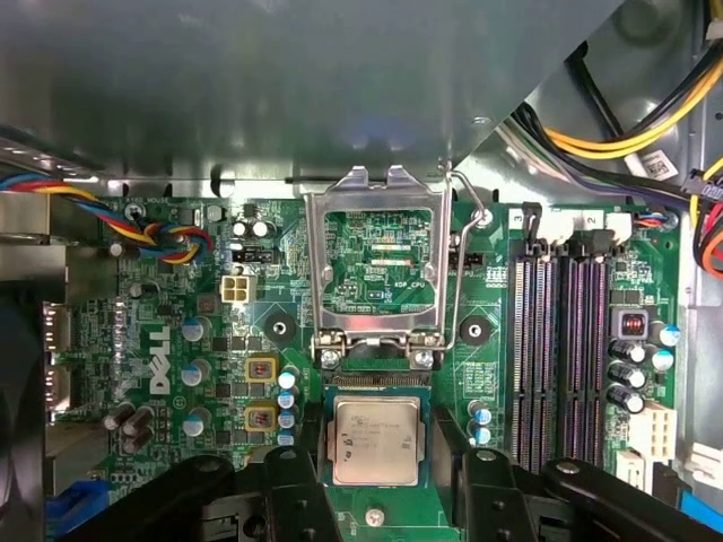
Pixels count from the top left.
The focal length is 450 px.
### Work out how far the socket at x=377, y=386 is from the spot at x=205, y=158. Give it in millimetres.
97 mm

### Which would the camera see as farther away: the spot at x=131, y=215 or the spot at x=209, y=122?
The spot at x=131, y=215

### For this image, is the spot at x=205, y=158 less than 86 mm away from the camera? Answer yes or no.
No

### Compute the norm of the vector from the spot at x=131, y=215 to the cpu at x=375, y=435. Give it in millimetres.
120 mm

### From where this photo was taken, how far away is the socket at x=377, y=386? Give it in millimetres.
161 mm

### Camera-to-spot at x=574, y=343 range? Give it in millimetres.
168 mm

